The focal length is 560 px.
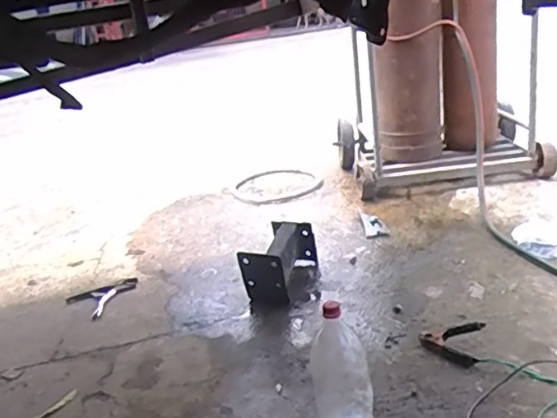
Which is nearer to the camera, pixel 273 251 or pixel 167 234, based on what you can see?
pixel 273 251

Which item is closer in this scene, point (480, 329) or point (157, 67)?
point (480, 329)

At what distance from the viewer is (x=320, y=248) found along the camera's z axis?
5.439 feet

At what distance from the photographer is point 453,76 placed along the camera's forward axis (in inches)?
78.53

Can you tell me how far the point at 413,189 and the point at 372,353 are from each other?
0.90 m

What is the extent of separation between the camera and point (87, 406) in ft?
3.76

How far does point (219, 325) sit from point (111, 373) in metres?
0.27

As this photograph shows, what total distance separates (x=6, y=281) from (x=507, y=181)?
1.66 meters

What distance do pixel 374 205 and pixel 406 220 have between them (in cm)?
17.6

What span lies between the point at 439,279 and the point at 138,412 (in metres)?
0.80

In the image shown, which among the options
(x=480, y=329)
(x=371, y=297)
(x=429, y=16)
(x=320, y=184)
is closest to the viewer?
(x=480, y=329)

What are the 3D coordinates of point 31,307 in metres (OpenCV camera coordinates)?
(-0.651, 0.259, 1.480)

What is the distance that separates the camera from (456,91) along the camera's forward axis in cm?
199.6

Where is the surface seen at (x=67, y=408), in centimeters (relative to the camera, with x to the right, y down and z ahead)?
(-43.0, 40.7, 114.6)

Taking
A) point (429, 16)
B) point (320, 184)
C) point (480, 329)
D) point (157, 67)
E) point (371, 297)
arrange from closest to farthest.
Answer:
1. point (480, 329)
2. point (371, 297)
3. point (429, 16)
4. point (320, 184)
5. point (157, 67)

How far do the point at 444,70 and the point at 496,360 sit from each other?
45.79 inches

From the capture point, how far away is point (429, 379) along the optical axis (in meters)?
1.12

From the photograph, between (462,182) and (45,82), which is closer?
(45,82)

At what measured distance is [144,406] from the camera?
1129 mm

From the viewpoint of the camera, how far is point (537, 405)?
1.01m

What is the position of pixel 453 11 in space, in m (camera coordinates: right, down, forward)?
(0.574, -0.645, 1.814)

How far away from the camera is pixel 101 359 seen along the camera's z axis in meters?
1.28

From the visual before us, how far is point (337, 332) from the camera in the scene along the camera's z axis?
35.58 inches
